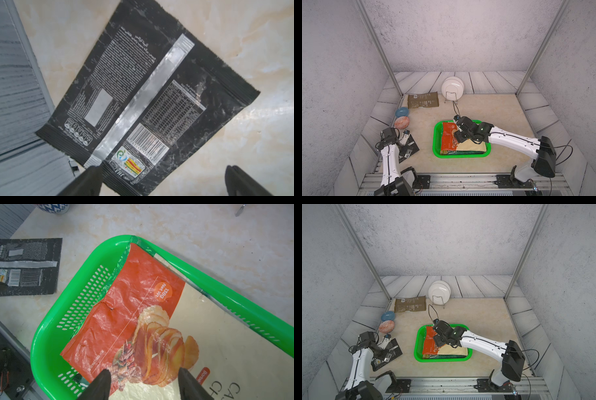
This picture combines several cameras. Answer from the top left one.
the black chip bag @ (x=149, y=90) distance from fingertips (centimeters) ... 7
